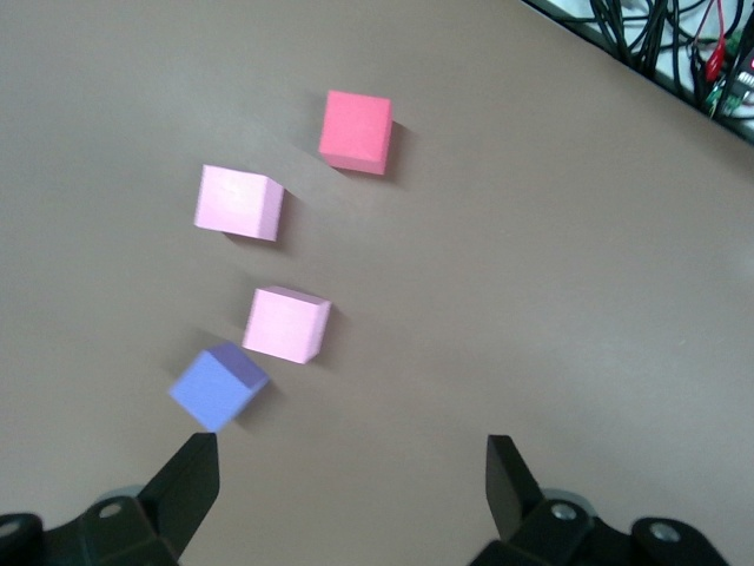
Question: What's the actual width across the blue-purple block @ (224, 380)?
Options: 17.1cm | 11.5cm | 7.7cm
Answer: 7.7cm

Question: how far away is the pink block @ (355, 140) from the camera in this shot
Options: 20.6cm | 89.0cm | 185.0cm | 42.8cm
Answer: 42.8cm

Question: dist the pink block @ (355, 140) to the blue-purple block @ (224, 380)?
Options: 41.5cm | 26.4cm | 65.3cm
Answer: 26.4cm

